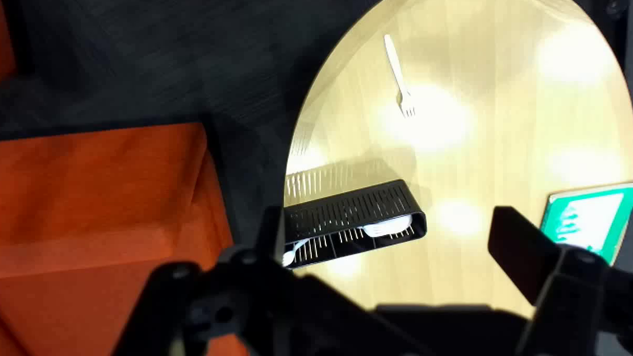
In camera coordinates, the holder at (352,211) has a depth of 69.7 centimetres.
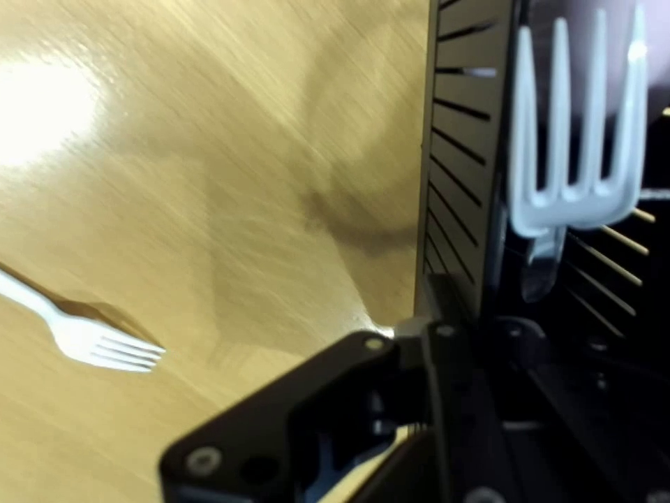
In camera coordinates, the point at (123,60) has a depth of 23.5 centimetres.
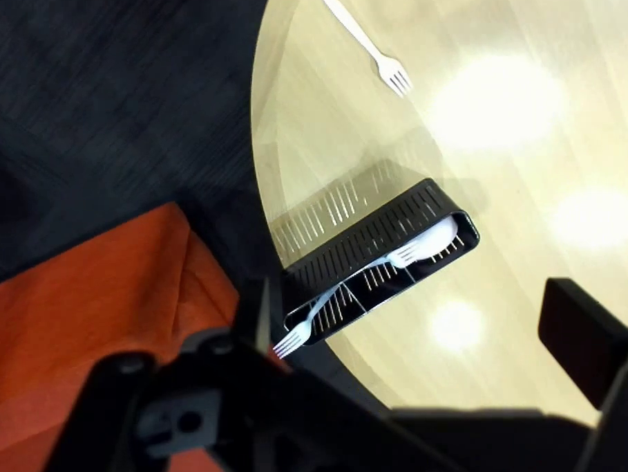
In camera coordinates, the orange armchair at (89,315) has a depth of 79.5 centimetres.
